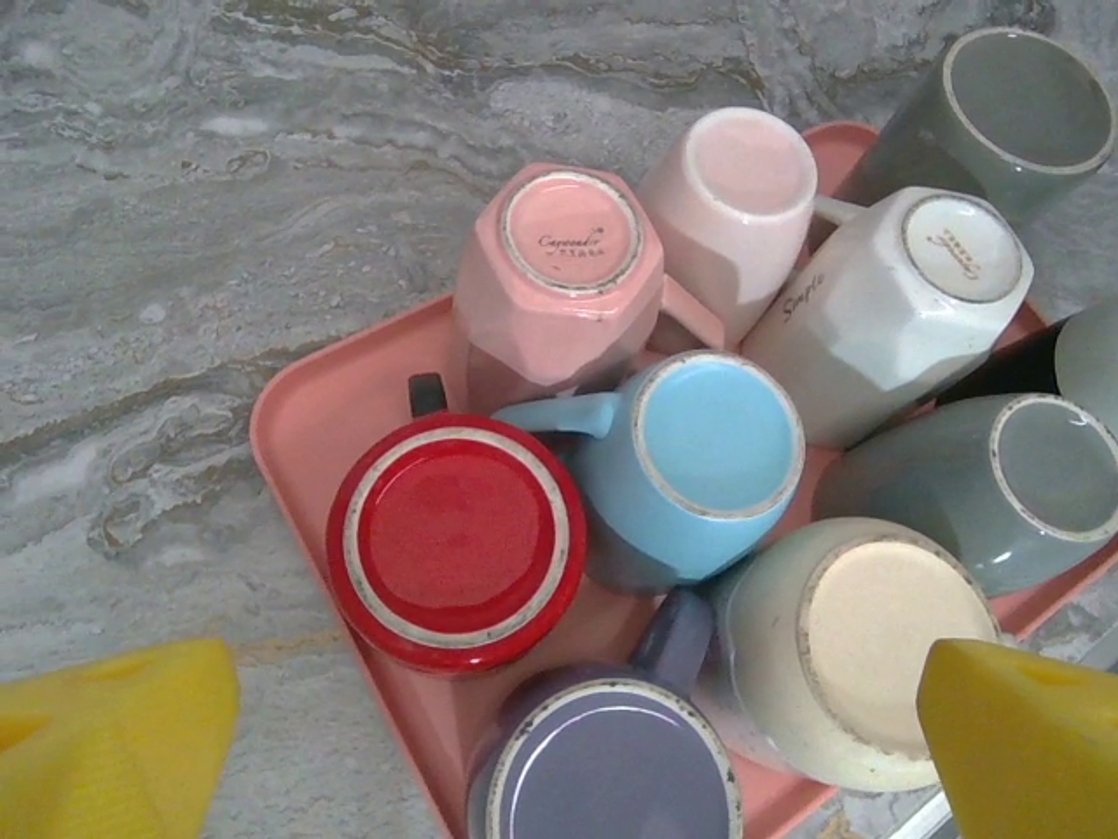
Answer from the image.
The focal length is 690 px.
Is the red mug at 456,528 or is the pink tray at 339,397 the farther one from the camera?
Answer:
the pink tray
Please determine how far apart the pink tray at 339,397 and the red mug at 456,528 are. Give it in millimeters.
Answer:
125 millimeters
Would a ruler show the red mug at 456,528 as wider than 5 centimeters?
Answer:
yes
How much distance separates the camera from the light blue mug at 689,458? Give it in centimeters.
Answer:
21.3 centimeters
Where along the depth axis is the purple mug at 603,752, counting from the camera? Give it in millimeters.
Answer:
196 millimeters
